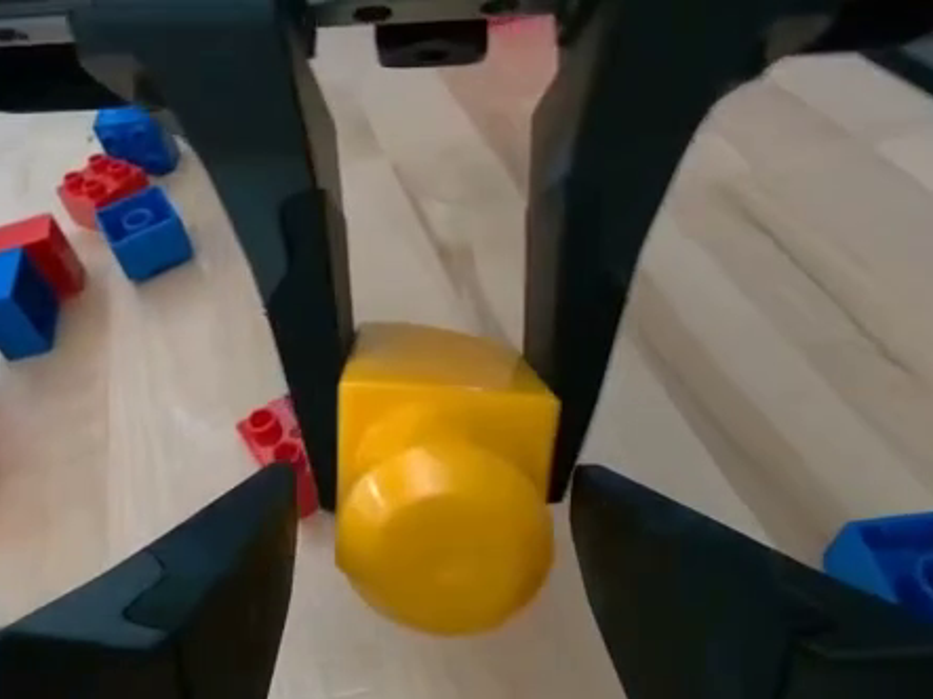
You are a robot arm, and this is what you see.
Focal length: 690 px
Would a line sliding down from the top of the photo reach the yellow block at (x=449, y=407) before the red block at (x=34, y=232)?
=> no
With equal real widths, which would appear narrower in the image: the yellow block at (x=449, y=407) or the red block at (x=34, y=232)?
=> the red block
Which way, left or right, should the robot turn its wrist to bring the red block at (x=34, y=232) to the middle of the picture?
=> left
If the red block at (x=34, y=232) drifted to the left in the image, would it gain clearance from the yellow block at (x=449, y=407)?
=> yes
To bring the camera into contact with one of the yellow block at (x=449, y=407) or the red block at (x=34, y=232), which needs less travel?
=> the yellow block
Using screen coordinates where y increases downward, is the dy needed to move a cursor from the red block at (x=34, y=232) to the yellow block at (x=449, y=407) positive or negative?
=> positive
